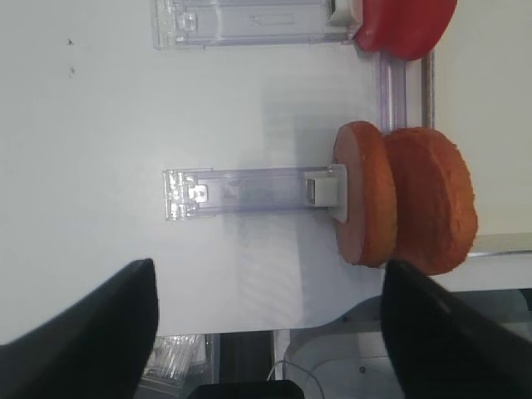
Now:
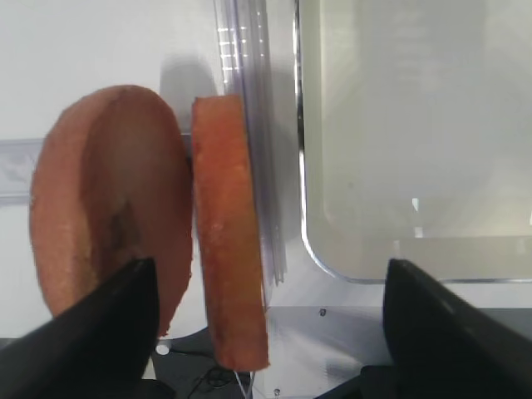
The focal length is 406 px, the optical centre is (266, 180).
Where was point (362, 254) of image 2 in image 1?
hidden
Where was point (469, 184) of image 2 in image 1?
[513, 198]
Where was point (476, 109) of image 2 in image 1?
[512, 153]
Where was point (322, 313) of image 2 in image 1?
[362, 371]
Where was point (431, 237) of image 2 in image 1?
[495, 234]
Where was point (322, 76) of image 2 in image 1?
hidden
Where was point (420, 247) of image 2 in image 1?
[491, 239]
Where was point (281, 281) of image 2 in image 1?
hidden
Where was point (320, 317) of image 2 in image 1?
[360, 376]
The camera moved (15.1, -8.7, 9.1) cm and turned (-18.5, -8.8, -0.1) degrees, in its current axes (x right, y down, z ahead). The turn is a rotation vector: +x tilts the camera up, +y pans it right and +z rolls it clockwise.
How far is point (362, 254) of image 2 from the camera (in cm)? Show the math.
Same point in image 1: hidden, so can't triangulate
Depth by eye ≈ 20.1 cm
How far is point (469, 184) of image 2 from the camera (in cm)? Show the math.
Same point in image 1: (513, 198)
Lens distortion: small
Without the rotation = (513, 198) rotated by (18.5, 8.8, 0.1) degrees = (622, 58)
Parallax in x = 622 − 469 = 153 px
Pixels from centre = 622 − 266 = 356 px
Depth = (focal length × move right − pixels from centre × move ahead) ÷ parallax = (406 × 15.1 − 356 × 9.1) ÷ 153 = (6130.6 − 3239.6) ÷ 153 = 2891 ÷ 153 = 18.9 cm
